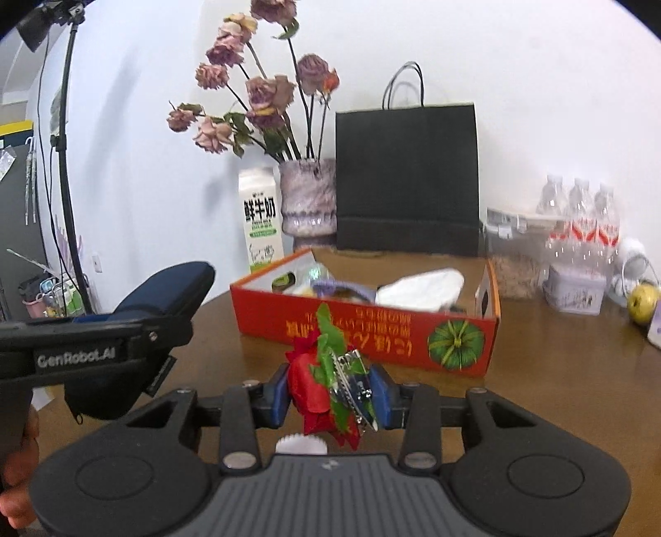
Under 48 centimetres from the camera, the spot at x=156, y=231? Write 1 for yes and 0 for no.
0
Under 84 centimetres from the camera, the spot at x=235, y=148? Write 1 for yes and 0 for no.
1
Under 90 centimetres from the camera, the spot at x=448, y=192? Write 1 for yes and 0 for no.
1
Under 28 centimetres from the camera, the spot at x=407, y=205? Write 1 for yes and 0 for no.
0
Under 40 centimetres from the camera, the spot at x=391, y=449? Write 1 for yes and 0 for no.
1
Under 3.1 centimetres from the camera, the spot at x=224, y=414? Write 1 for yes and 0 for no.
0
